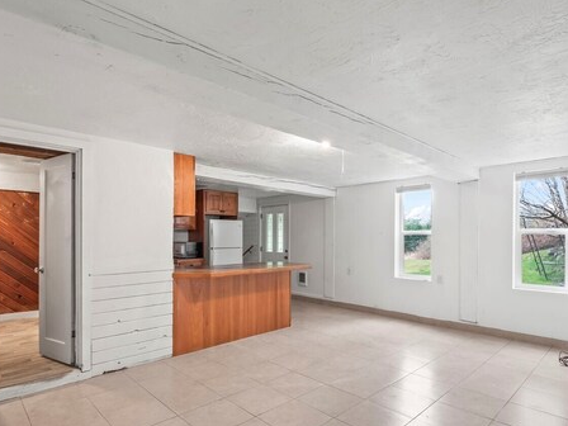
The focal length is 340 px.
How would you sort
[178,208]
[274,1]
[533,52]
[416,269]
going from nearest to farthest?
1. [274,1]
2. [533,52]
3. [178,208]
4. [416,269]

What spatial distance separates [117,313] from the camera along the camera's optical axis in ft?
11.6

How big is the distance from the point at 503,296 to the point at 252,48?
4.70 m

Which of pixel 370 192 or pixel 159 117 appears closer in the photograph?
pixel 159 117

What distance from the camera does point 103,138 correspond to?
3.59 m

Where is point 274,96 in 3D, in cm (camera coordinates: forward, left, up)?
(225, 6, 74)

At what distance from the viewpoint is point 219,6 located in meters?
1.55

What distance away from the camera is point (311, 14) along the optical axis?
1.59m

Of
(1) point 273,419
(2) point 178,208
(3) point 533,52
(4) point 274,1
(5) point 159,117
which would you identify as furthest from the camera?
(2) point 178,208

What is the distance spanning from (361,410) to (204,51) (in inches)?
109

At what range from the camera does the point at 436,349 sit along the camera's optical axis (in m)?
4.14

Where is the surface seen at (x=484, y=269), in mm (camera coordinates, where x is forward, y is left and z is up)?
(4838, -2895, -829)

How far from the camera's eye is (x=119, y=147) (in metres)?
3.70

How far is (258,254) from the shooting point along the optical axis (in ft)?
28.0

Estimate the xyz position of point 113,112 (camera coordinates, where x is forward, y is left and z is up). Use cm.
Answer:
(288, 139, 81)

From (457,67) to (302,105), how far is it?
968 millimetres

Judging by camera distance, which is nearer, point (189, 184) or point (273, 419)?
point (273, 419)

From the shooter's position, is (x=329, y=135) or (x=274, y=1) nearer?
(x=274, y=1)

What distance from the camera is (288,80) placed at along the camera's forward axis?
2.22 meters

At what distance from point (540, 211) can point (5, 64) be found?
5666 millimetres

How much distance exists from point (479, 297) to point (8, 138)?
19.3 ft

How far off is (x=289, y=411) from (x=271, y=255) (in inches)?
226

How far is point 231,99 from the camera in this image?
2216 mm
